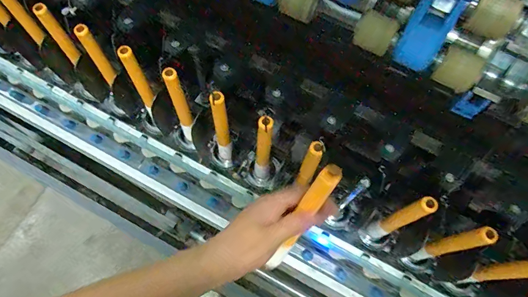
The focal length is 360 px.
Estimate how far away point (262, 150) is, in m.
0.531
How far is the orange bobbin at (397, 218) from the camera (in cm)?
49.5
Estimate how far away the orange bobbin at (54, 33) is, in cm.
52.7
